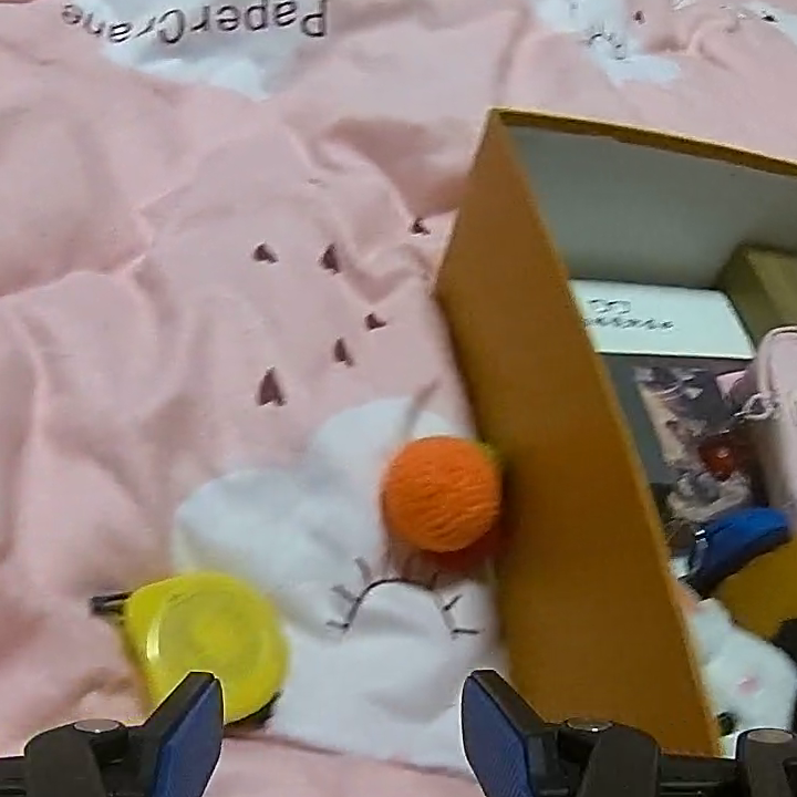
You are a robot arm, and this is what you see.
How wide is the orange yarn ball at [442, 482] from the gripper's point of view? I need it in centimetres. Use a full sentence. In reality, the orange yarn ball at [442, 482] is 4.2 cm wide.
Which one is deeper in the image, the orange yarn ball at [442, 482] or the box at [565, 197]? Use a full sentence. Of the box at [565, 197] and the orange yarn ball at [442, 482], the one with the larger depth is the box.
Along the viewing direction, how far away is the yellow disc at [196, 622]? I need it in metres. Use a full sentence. The camera sees the yellow disc at [196, 622] at a depth of 0.252 m.
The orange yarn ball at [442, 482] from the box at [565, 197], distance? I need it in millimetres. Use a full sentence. A straight line from the orange yarn ball at [442, 482] to the box at [565, 197] would be 146 mm long.
